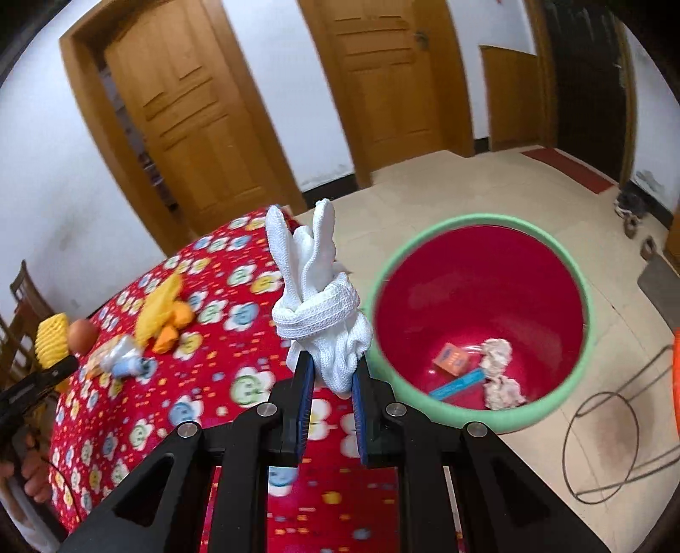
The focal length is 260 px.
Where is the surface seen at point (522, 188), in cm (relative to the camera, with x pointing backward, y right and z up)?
(-118.0, 112.2, 61.2)

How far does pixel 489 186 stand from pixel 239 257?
151.4 centimetres

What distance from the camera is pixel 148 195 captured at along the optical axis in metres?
1.260

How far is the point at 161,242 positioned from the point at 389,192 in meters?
1.469

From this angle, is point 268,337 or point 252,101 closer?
point 268,337

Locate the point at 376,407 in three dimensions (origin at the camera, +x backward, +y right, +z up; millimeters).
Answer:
(-80, 14, -38)

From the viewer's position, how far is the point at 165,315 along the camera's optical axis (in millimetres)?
251

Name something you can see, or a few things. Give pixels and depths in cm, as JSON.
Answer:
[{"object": "knotted white cloth", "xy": [318, 306], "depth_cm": 11.0}]

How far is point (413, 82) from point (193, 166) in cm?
163.0

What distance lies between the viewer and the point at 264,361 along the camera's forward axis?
21.0 centimetres

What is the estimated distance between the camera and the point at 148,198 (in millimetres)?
1264

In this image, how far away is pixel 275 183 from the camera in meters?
1.582

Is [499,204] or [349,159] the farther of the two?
[349,159]

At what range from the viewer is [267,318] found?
0.243 m

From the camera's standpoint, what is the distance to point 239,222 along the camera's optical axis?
0.422 metres

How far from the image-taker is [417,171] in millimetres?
1589

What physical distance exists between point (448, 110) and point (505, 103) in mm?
514

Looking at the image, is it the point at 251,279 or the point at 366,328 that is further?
the point at 251,279
